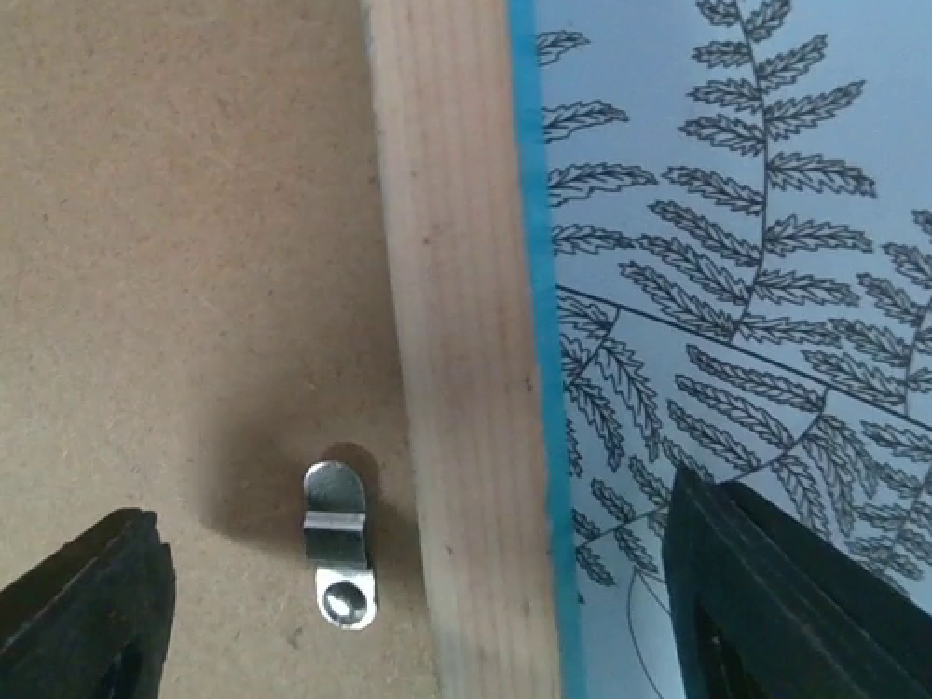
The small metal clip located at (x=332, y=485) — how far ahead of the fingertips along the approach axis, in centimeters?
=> 1.5 cm
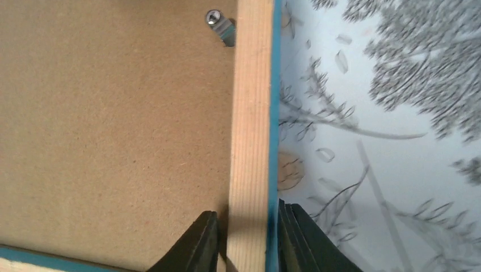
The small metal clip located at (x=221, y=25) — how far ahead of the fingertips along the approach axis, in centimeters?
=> 4.0 cm
